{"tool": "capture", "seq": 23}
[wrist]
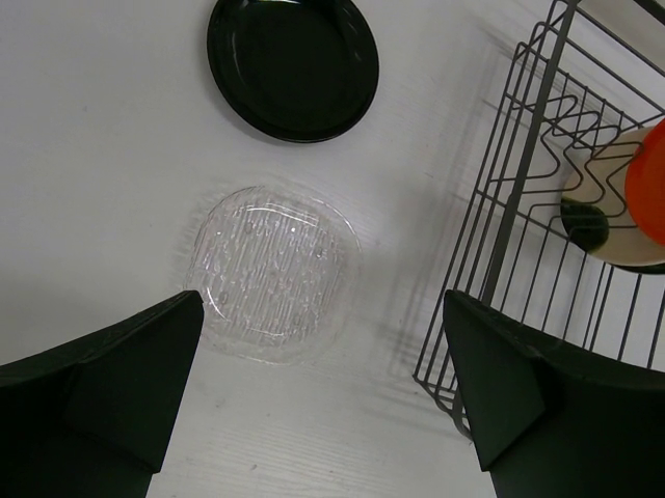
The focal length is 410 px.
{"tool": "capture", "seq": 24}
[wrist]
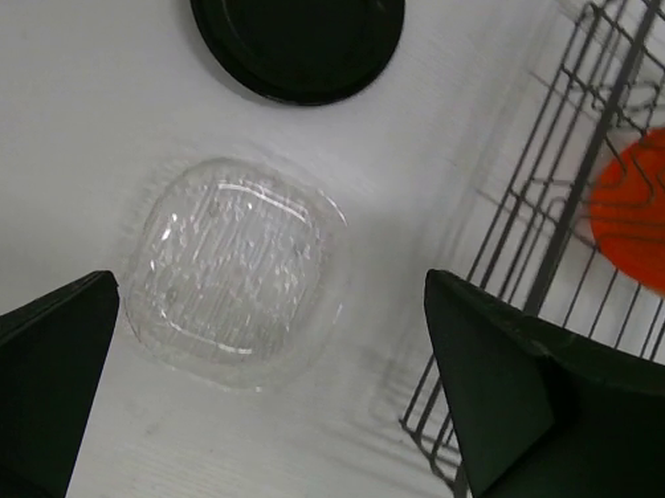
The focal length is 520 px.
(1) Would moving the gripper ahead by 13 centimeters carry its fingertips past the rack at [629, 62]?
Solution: no
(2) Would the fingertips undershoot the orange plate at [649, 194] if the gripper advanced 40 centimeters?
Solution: no
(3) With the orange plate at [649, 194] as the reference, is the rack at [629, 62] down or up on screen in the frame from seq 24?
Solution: up
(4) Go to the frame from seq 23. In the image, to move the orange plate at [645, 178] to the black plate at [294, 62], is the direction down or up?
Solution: up
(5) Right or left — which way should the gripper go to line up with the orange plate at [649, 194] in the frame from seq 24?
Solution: right
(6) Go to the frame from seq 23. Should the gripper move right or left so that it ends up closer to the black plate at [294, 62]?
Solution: left
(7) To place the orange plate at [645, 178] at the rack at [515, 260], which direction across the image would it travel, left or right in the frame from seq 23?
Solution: left
